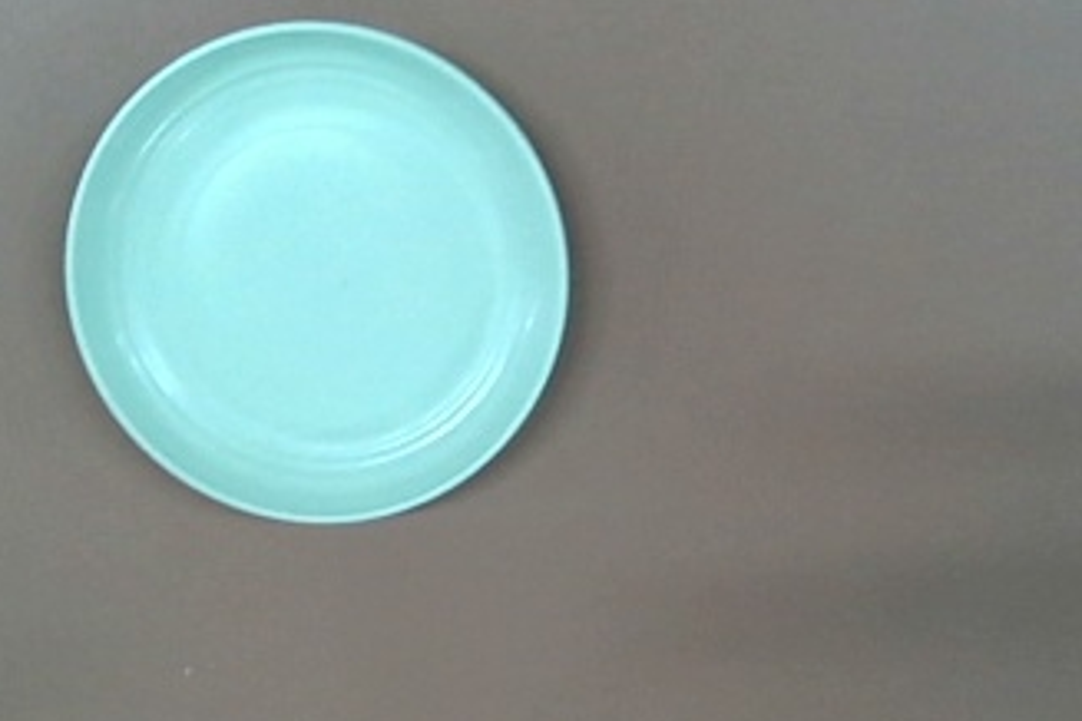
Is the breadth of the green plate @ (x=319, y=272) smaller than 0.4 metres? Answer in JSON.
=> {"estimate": true}
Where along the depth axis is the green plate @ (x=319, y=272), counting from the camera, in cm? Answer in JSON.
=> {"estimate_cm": 52.5}
